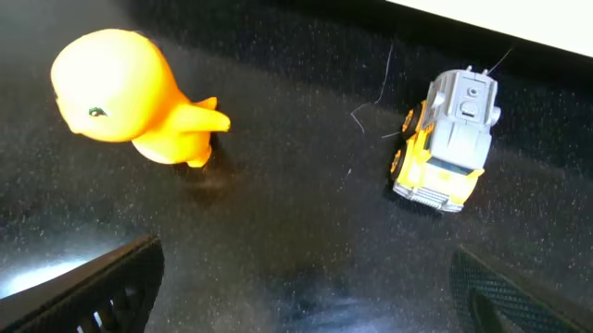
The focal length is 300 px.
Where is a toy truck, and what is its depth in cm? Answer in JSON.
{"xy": [447, 142], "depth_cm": 21.4}
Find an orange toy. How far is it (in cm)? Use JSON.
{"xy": [131, 96], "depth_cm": 17.0}
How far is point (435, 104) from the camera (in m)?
0.231
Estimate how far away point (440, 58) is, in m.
0.318
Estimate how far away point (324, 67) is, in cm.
31.9
